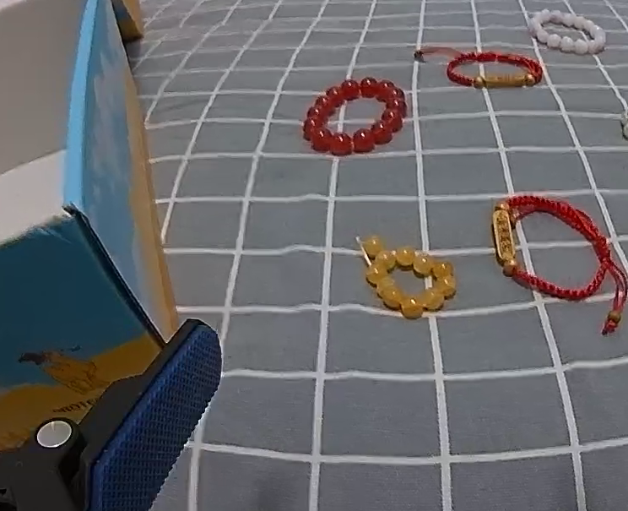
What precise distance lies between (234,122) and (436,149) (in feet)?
0.465

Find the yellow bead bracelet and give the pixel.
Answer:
(408, 281)

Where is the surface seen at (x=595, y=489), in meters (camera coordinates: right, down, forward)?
(0.098, 0.092, 0.160)

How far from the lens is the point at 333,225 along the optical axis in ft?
0.908

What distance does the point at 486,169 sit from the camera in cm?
28.4

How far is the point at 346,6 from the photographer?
1.567ft

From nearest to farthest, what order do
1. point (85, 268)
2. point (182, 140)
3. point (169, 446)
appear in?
point (169, 446) < point (85, 268) < point (182, 140)

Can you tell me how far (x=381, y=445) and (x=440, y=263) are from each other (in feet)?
0.317

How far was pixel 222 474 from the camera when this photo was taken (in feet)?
0.646

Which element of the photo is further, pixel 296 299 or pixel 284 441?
pixel 296 299

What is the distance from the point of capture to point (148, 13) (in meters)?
0.542

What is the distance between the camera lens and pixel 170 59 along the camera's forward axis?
43.4 cm

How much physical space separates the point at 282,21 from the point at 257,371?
14.29 inches

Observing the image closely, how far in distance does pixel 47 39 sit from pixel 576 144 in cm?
35.6

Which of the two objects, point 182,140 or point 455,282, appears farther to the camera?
point 182,140

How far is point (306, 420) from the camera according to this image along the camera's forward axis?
0.676 ft

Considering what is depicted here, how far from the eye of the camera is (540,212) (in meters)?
0.258

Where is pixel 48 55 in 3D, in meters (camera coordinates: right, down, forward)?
(-0.190, -0.125, 0.306)
